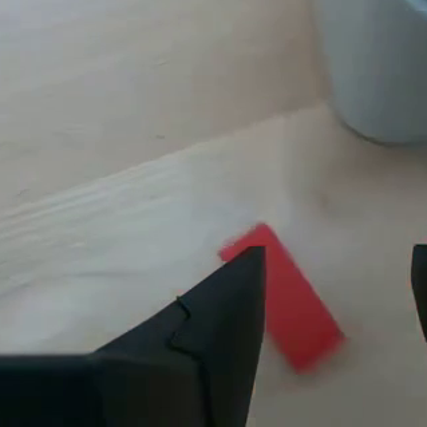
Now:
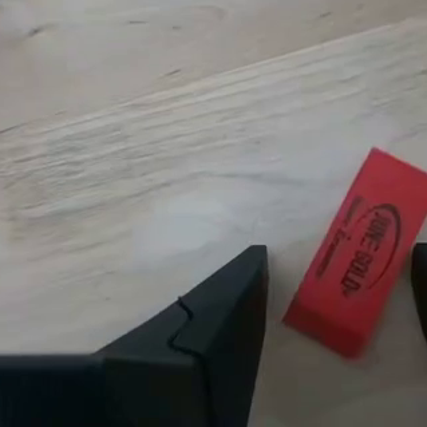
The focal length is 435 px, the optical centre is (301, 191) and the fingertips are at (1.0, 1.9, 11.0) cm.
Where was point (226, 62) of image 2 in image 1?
[74, 178]
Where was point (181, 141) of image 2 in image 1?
[36, 248]
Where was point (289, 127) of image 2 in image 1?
[134, 228]
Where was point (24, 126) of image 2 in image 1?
out of view
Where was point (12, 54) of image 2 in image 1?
out of view
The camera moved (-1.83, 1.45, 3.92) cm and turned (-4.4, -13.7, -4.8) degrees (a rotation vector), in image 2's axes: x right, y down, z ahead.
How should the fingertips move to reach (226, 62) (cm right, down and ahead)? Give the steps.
Match in image 1: (74, 178)
Lens distortion: small
Corrected for the turn = (74, 178) rotated by (4.4, 13.7, 4.8) degrees = (196, 134)
Disparity in y = 134 - 62 = 72 px
Pixels from centre = 134 - 191 = -57 px
Depth = (focal length * move down - pixels from centre * move ahead) / disparity = (435 * 1.45 - (-57) * 3.92) / 72 = (630.75 - (-223.44)) / 72 = 854.19 / 72 = 11.9 cm
Right of the camera = (x - centre x) * depth / focal length = (226 - 301) * 11.9 / 435 = -2.1 cm
Down from the camera = (y - centre y) * depth / focal length = (62 - 191) * 11.9 / 435 = -3.5 cm
Offset = (right, down, depth) - fingertips = (-2.1, -3.5, 11.9) - (1.0, 1.9, 11.0) = (-3.1, -5.4, 0.9) cm
Is that point where the fingertips would close? no
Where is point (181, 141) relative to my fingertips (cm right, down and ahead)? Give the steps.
Match in image 1: (36, 248)
Lens distortion: small
Corrected for the turn = (36, 248) rotated by (4.4, 13.7, 4.8) degrees = (161, 194)
Disparity in y = 194 - 141 = 53 px
Pixels from centre = 194 - 191 = 3 px
Depth = (focal length * move down - pixels from centre * move ahead) / disparity = (435 * 1.45 - 3 * 3.92) / 53 = (630.75 - 11.76) / 53 = 618.99 / 53 = 11.7 cm
Right of the camera = (x - centre x) * depth / focal length = (181 - 301) * 11.7 / 435 = -3.2 cm
Down from the camera = (y - centre y) * depth / focal length = (141 - 191) * 11.7 / 435 = -1.3 cm
Offset = (right, down, depth) - fingertips = (-3.2, -1.3, 11.7) - (1.0, 1.9, 11.0) = (-4.2, -3.2, 0.7) cm
Is that point where the fingertips would close? no
